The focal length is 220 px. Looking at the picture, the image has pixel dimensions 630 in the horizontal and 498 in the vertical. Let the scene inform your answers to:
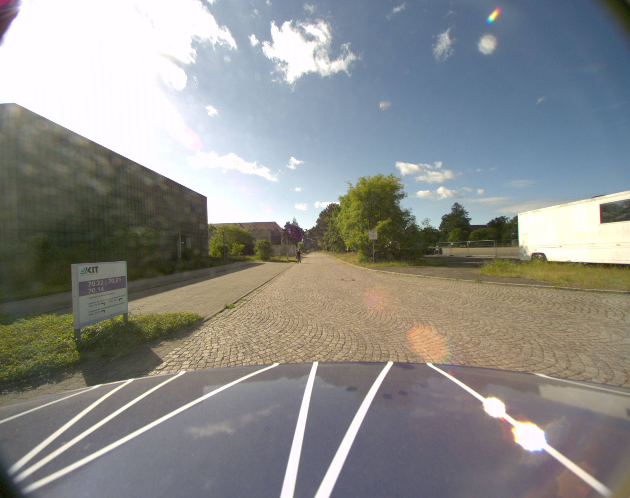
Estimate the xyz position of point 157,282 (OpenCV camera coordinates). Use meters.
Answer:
(-8.69, 1.68, 12.08)

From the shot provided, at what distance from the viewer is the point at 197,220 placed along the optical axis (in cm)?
3263

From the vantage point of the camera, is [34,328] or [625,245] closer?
[34,328]

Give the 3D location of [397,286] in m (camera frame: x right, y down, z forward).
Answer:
(3.55, 1.54, 9.69)

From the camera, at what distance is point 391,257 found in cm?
1878

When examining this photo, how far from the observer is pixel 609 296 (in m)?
6.92

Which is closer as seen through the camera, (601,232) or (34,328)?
(34,328)

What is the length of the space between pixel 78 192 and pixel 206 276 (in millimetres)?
11840

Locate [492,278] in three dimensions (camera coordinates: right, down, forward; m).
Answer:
(8.57, 1.31, 10.74)

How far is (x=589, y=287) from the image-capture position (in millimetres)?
7765

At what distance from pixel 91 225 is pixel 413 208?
26043 millimetres

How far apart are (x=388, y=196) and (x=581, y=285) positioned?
14.1 metres

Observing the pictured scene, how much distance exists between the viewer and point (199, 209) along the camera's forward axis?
33106 mm

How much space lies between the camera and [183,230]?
28852 millimetres

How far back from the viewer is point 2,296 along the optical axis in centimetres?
833

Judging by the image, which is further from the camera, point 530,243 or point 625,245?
point 530,243

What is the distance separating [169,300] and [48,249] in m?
7.59

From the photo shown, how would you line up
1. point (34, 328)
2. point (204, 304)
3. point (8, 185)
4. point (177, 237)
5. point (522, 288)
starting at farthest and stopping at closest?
1. point (177, 237)
2. point (8, 185)
3. point (522, 288)
4. point (204, 304)
5. point (34, 328)

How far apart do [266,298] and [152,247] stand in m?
12.7

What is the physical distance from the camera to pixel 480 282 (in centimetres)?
945

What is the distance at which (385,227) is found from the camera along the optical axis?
61.0 ft

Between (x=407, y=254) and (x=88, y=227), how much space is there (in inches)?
1014

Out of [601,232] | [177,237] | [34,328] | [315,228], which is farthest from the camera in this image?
[315,228]
